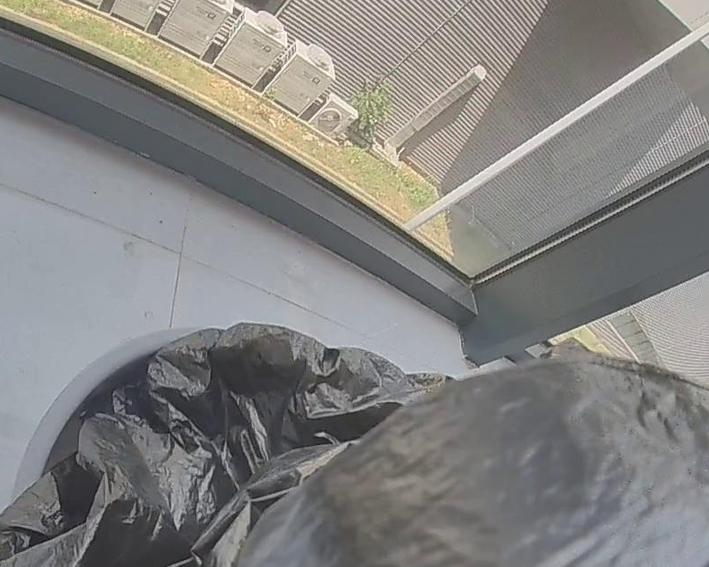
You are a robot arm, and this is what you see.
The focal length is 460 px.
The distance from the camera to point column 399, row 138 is 30 inches.
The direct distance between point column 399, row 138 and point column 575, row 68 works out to 11 inches.
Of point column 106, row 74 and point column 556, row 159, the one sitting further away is point column 556, row 159.
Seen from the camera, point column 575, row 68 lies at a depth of 26 inches.
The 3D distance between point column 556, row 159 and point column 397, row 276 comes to 14 inches.
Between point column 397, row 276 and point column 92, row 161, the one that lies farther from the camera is point column 397, row 276.
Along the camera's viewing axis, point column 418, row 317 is 37 inches out.
